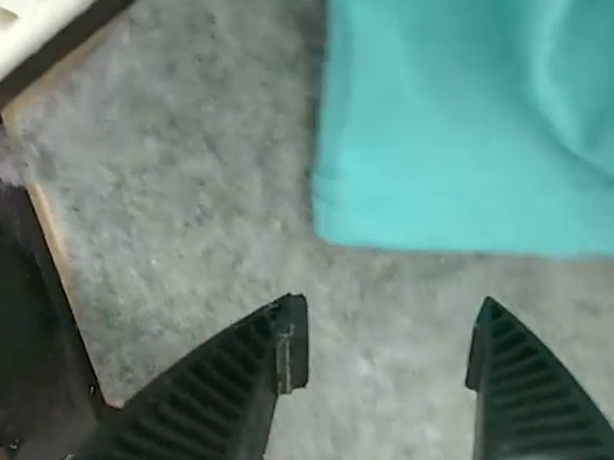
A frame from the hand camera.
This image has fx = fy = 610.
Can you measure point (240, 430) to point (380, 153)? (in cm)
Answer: 8.1 cm.
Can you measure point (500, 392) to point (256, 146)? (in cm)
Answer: 8.6 cm.
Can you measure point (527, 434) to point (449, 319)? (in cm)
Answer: 8.8 cm.
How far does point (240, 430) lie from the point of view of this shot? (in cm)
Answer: 9.5 cm.
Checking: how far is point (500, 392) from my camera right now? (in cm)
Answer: 9.8 cm.
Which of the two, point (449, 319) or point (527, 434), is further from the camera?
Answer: Point (449, 319).
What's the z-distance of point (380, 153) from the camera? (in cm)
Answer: 15.2 cm.
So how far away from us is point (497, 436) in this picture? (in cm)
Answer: 8.8 cm.
